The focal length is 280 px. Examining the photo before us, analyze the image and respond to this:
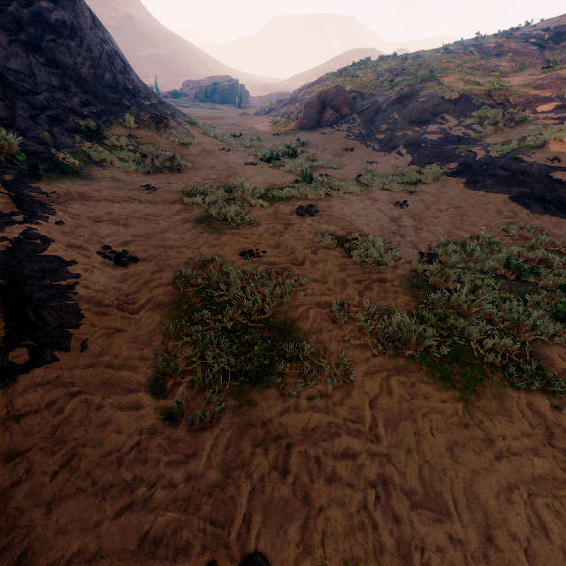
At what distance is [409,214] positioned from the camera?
26.6 feet

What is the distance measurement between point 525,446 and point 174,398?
335 cm

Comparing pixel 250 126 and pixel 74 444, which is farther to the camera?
pixel 250 126

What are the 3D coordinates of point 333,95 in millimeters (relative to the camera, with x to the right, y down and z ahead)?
(3557, -13084, 19797)

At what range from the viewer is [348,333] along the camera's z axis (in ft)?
12.2

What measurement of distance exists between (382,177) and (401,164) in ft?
7.15

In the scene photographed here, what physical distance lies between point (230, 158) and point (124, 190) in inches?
233

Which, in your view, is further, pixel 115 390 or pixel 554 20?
pixel 554 20

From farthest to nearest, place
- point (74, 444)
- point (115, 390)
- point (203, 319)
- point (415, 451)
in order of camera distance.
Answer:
1. point (203, 319)
2. point (115, 390)
3. point (415, 451)
4. point (74, 444)

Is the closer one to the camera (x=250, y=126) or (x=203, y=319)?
(x=203, y=319)

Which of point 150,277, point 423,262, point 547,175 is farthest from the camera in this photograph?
point 547,175

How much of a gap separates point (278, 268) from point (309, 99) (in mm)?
20028

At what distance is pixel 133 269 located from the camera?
4484 millimetres

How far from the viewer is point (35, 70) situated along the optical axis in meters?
9.56

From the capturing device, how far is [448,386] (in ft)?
10.3

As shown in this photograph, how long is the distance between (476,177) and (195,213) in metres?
9.92

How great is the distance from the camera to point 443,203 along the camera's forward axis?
8.95m

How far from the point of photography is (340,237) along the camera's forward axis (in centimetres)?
632

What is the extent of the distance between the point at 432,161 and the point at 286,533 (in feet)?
45.7

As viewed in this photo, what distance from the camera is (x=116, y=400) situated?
263 cm

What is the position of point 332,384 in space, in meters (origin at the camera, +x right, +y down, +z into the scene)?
(0.53, 1.09, 3.05)

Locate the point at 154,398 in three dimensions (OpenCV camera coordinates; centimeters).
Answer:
(-124, 111, 272)

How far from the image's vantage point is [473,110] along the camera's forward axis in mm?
14070
